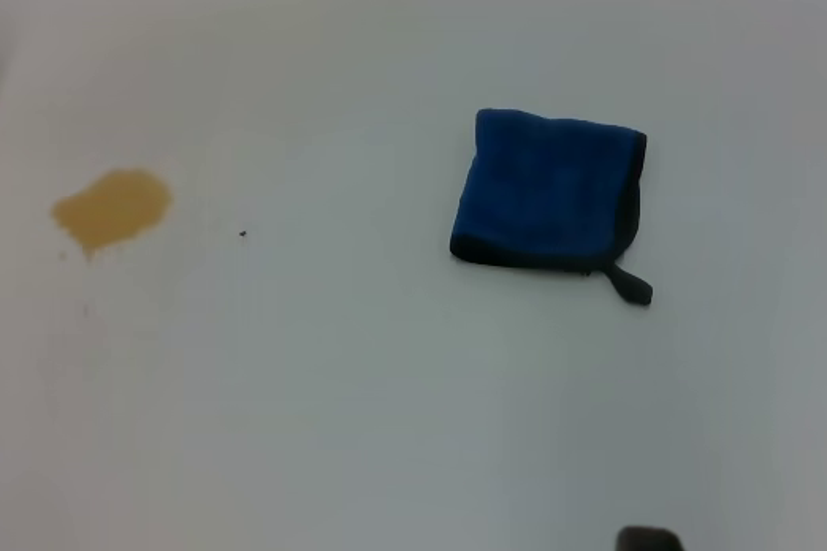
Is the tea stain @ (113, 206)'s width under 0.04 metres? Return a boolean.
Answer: False
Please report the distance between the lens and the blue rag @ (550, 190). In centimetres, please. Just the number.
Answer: 59.0
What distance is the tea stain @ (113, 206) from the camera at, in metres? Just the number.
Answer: 0.604
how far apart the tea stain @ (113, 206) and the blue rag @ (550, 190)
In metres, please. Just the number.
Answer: 0.272
